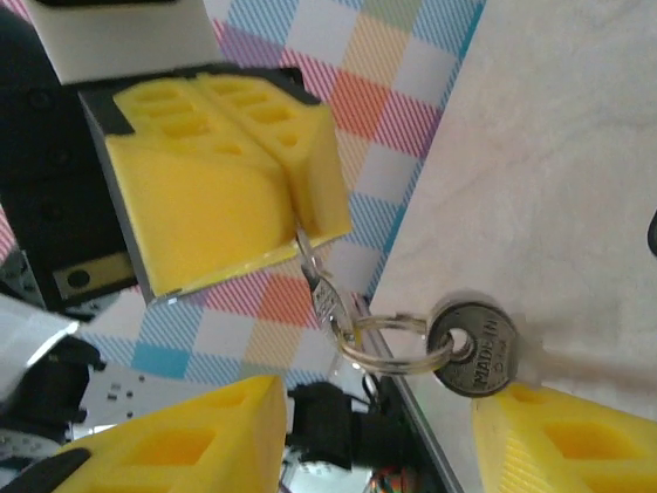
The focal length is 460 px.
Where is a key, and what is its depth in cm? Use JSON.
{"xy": [483, 368], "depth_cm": 8.3}
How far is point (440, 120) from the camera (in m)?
0.699
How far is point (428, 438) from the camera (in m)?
0.492
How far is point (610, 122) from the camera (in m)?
0.379
